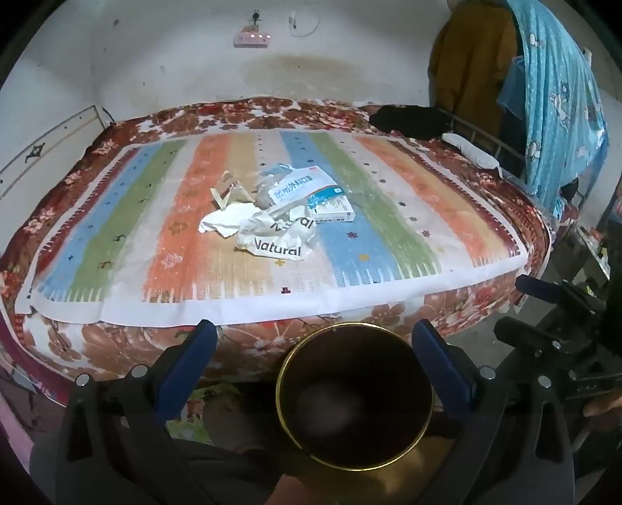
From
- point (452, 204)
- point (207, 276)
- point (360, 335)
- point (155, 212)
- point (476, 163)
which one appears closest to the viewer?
point (207, 276)

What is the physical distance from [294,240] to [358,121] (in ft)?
3.39

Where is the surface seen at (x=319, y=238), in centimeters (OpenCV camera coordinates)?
(0.8, -3.3, 43.7)

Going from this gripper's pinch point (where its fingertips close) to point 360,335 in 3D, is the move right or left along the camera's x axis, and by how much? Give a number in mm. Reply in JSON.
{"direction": "right", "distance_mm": 80}

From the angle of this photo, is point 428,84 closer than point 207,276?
No

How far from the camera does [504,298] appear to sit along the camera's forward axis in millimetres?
606

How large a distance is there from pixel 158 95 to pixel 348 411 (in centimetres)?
160.2

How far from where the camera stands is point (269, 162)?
2.184ft

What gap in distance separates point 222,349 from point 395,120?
1.41 meters

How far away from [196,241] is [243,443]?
412 mm

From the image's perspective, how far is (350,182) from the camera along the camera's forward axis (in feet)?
2.05

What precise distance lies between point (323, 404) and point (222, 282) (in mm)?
345

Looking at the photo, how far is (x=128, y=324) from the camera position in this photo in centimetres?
26.4

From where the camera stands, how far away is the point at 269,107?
1053 millimetres

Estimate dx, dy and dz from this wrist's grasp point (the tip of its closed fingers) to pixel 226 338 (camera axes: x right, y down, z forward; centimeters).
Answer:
(-12.9, 8.4, 18.7)

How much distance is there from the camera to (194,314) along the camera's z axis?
0.987 feet

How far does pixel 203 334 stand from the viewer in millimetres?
95

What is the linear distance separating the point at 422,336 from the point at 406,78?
5.432 ft

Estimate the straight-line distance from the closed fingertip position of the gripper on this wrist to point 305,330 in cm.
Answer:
23.6

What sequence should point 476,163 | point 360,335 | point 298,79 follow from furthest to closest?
1. point 298,79
2. point 476,163
3. point 360,335

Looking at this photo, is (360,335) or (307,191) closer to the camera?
(360,335)

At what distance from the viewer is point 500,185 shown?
2.522ft

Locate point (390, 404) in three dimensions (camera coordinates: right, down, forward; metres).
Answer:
(0.151, 0.296, 0.396)

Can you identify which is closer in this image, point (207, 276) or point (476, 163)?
point (207, 276)

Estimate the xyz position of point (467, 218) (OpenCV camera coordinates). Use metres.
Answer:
(0.435, -0.108, 0.573)

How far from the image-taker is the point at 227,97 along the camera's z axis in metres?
1.03

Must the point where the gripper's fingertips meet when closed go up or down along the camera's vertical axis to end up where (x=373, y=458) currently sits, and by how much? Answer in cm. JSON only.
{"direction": "down", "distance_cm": 26.1}
